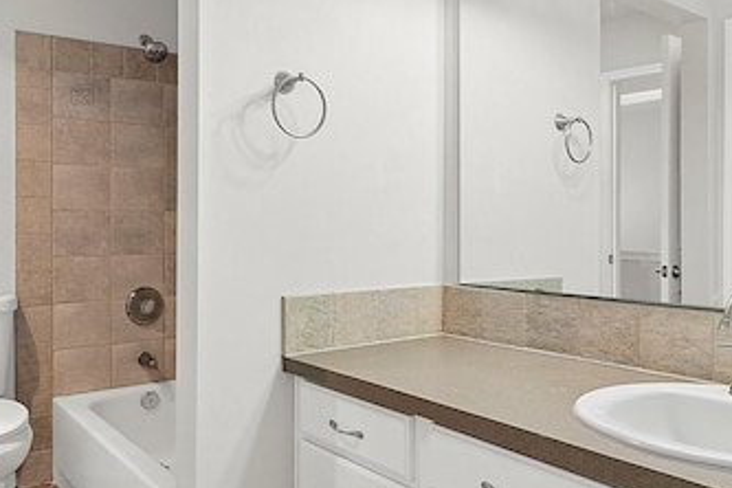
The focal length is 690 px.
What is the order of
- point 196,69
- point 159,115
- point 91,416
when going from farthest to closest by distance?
point 159,115, point 91,416, point 196,69

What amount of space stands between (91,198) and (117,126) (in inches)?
14.3

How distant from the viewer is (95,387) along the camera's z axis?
3.09 metres

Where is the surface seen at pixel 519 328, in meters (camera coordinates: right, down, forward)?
(0.44, 0.25, 2.03)

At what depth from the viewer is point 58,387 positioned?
2.98 metres

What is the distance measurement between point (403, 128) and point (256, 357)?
2.76 ft

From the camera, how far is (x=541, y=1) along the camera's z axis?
2.04 m

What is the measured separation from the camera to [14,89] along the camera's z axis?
112 inches

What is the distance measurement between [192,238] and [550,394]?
3.01 feet

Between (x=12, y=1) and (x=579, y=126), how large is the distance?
92.6 inches

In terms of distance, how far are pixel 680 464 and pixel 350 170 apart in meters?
1.20

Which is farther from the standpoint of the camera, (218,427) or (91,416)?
(91,416)

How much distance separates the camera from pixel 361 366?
174 centimetres

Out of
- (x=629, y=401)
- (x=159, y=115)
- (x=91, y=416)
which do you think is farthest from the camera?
(x=159, y=115)

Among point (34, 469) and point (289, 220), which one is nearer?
point (289, 220)

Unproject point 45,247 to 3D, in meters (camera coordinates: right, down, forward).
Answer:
(-1.41, 0.01, 2.94)

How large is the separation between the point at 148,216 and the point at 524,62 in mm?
1950

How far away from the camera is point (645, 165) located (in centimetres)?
180

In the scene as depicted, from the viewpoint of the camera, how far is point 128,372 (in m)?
3.20

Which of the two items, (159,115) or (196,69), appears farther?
(159,115)

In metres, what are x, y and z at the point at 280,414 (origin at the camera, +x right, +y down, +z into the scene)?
(-0.24, 0.46, 1.84)

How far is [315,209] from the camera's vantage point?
192cm

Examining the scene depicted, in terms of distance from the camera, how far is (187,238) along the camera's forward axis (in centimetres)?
172
